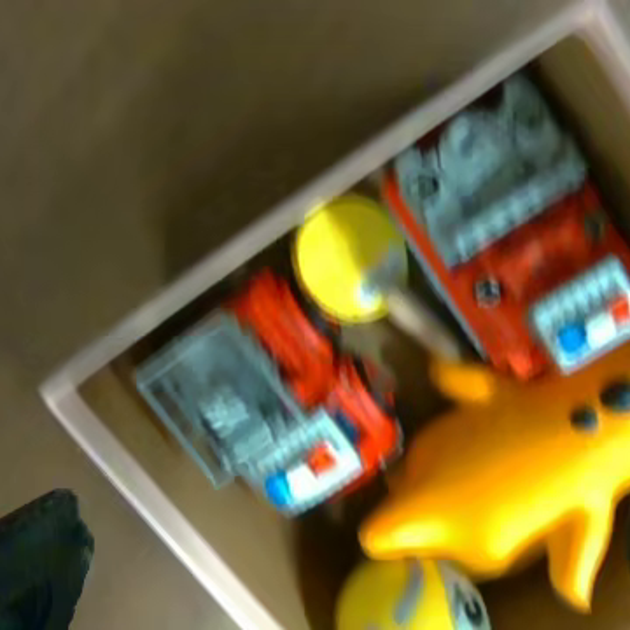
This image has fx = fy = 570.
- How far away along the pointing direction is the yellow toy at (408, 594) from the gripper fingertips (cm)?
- About 7.4 centimetres, forward only.
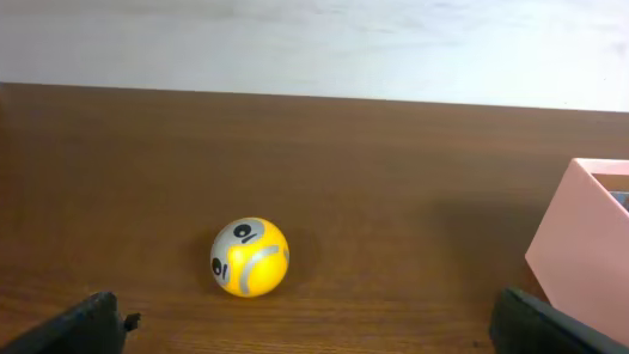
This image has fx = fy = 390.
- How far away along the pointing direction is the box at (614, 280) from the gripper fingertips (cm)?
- About 11.4 centimetres, forward only.
